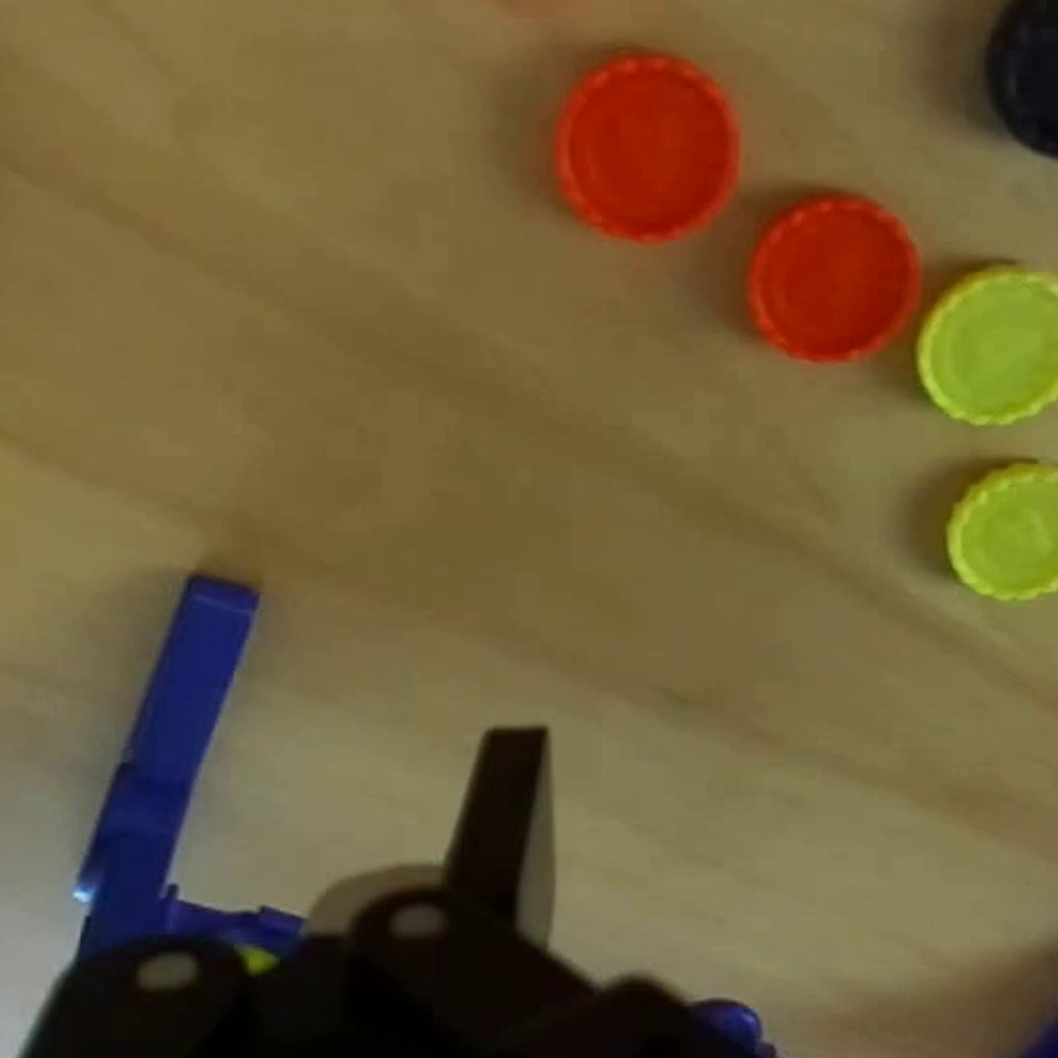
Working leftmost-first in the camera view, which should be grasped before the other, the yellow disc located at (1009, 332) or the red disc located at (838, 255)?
The red disc
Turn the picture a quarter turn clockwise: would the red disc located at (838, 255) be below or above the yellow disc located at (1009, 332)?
Above
